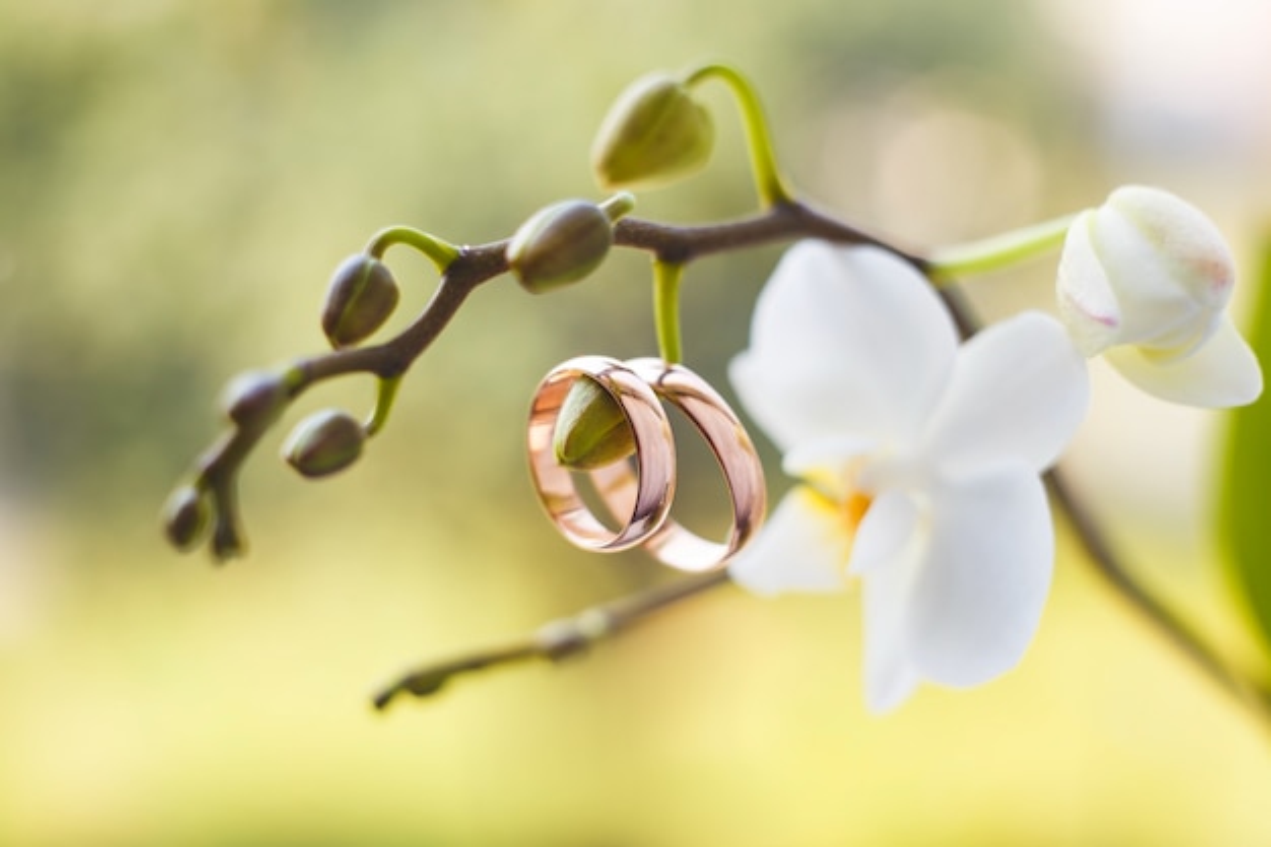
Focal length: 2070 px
To grasp the white orchid flower near (906, 462), what opening width is needed, in cm?
Answer:
About 5.2 cm.
From this photo, how wide is the white petal near (843, 348), in cm?
Answer:
About 2.4 cm.
For my lab report, what is the width of the pair of gold rings, in cm?
Answer:
About 2.4 cm.
